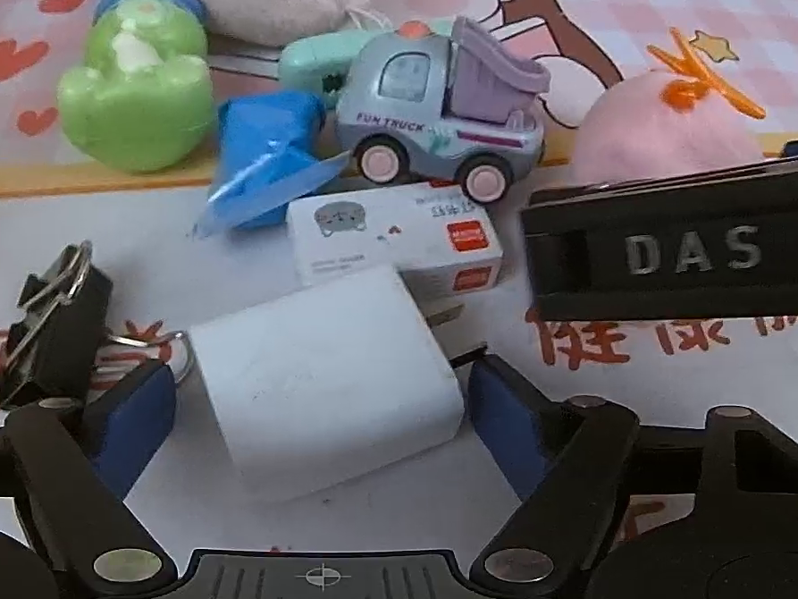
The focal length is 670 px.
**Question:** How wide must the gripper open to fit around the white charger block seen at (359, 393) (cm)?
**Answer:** 4.7

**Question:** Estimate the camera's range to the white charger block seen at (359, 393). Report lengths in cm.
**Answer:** 12.8

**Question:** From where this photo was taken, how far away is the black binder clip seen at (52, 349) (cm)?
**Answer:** 15.0

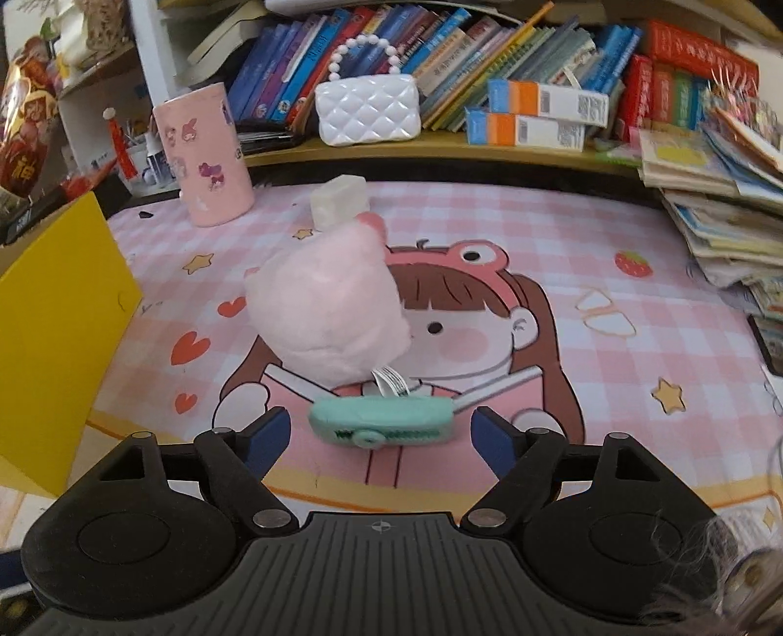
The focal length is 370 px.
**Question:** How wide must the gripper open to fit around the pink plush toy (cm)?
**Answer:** 7.0

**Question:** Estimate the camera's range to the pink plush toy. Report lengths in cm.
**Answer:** 15.6

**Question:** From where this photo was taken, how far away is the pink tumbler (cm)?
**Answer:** 30.7

